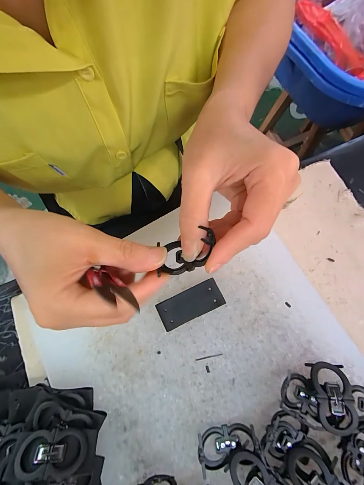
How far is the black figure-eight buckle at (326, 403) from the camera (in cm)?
17.1
